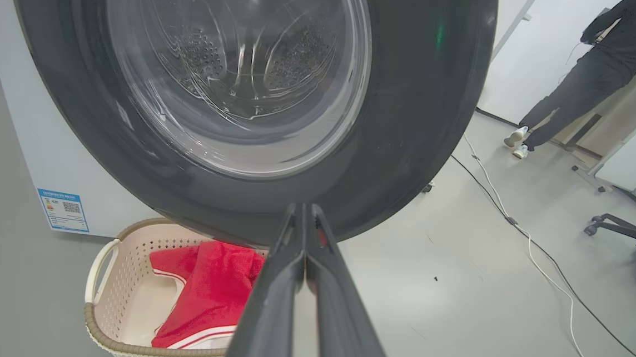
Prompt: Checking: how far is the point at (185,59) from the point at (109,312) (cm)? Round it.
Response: 39 centimetres.

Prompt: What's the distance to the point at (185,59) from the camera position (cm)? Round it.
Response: 38 centimetres.

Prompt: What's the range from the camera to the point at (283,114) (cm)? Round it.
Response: 43 centimetres.

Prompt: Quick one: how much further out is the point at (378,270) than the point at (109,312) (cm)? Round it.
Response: 38 centimetres.

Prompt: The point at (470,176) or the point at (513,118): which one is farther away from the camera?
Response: The point at (513,118).

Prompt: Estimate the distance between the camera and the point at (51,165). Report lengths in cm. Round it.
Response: 40 centimetres.

